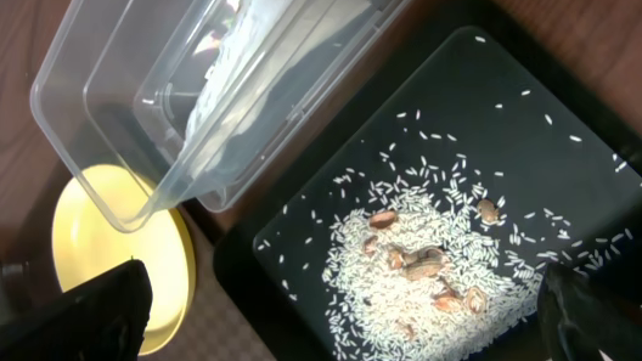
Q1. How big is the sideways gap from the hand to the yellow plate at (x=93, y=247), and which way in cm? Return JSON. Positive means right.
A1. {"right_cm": -26.0}

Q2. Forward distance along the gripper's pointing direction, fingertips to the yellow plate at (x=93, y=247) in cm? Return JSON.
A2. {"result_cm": 25.8}

